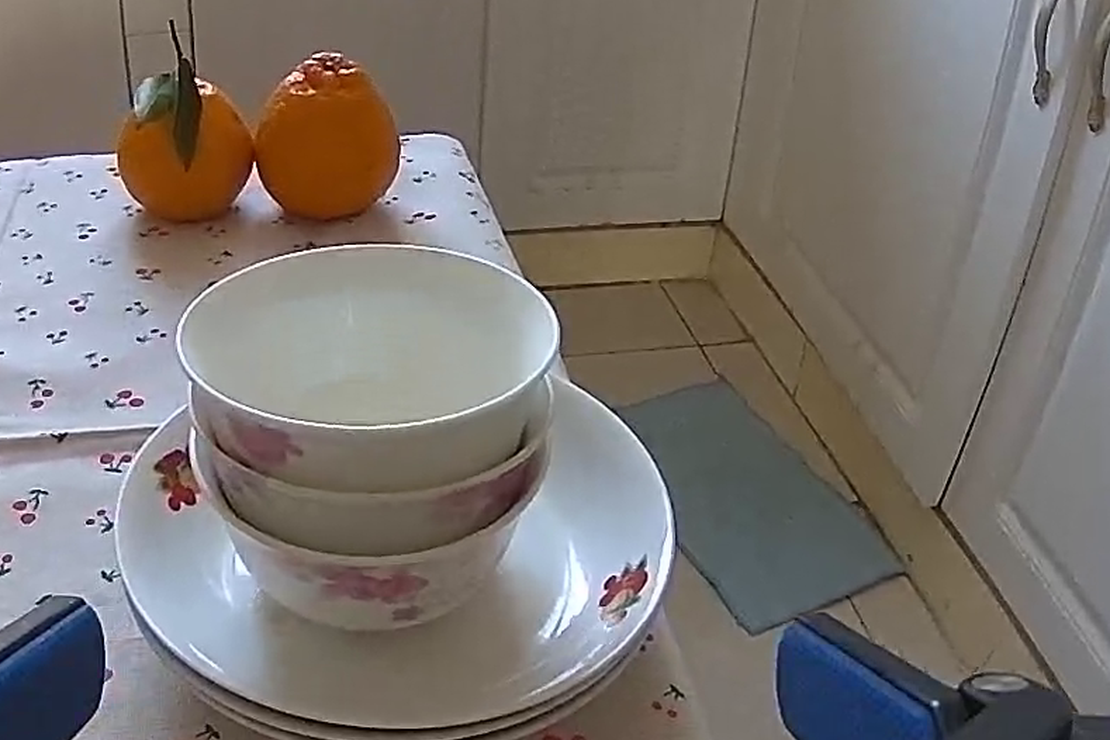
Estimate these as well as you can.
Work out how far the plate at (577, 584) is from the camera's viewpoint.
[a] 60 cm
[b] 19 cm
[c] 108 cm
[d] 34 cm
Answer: [d] 34 cm
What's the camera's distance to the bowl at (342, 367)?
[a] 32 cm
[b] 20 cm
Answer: [a] 32 cm
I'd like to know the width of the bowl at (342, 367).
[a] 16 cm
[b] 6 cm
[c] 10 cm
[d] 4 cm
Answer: [c] 10 cm
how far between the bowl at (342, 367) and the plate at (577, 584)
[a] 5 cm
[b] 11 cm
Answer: [b] 11 cm
